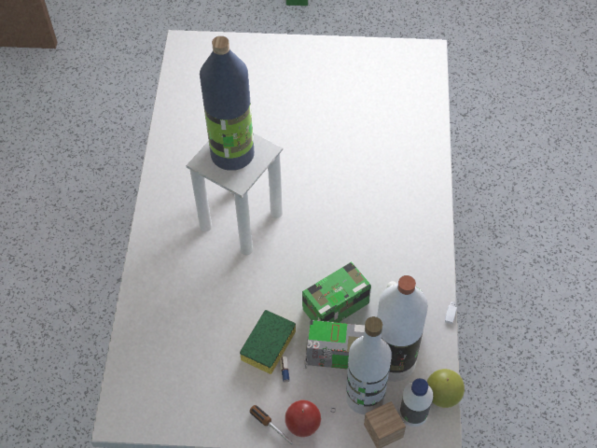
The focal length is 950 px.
Input: Out of the surface at x=434, y=16 and the box near x=331, y=343, which one is the farther away?
Output: surface at x=434, y=16
Input: distance camera the surface at x=297, y=142
[feet] Roughly is fine. Just the number.
Output: 7
Input: I want the one farther from the camera, the surface at x=473, y=369 or the surface at x=245, y=245.
Output: surface at x=473, y=369
Input: What depth would a depth sensor at the camera report for the bottle near x=416, y=402? [feet] Roughly is fine. Just the number.
Output: 6
Input: How far is it from the surface at x=245, y=245 over to the surface at x=104, y=318? [feet] Roughly is fine. Just the number.
Output: 3
Input: closer one? the surface at x=104, y=318 / the surface at x=381, y=284
Output: surface at x=381, y=284
Input: Distance of the surface at x=381, y=382 from camera < 10 feet?
Output: yes
